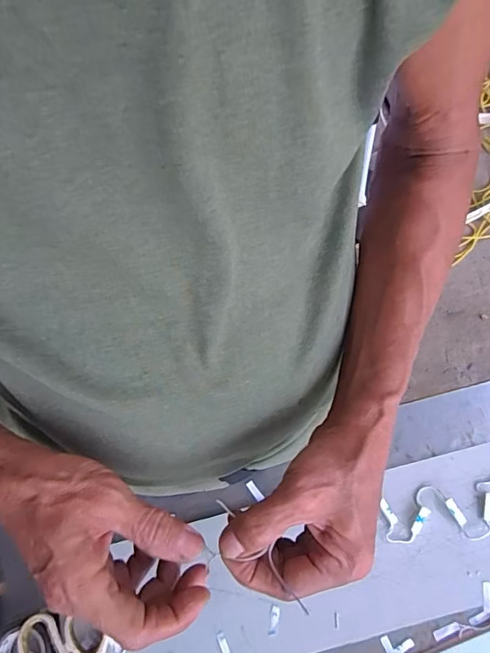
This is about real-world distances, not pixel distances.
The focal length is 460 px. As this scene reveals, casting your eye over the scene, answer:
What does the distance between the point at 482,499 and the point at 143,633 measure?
338 millimetres

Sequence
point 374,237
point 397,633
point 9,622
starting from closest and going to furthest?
point 374,237
point 397,633
point 9,622

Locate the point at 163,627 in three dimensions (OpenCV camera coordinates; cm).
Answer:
(-4.4, 16.4, 24.2)

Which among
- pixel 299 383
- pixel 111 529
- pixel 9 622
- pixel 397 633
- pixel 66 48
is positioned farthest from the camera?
pixel 9 622

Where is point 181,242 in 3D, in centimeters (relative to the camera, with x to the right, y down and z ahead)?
(-2.9, -3.9, 22.7)

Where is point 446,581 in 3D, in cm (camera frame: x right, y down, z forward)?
(18.7, 23.8, 39.7)

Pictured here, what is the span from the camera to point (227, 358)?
0.271 m

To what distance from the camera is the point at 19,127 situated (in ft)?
0.583

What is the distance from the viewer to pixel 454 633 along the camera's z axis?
0.381 metres

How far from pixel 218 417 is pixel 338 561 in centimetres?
11.1

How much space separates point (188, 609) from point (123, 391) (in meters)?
0.130

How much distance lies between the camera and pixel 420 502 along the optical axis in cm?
42.7

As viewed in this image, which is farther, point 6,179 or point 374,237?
point 374,237

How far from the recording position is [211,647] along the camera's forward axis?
40.0 centimetres

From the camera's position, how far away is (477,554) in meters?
0.402

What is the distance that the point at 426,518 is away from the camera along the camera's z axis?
16.41 inches

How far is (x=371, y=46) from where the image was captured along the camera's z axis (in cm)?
20.2

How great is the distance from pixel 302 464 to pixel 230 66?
0.649 ft

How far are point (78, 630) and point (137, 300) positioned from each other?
1.137 feet

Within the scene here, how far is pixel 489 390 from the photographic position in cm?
47.3

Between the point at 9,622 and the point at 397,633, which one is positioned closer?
the point at 397,633

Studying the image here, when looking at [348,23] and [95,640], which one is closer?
[348,23]

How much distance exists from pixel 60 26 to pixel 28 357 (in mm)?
166
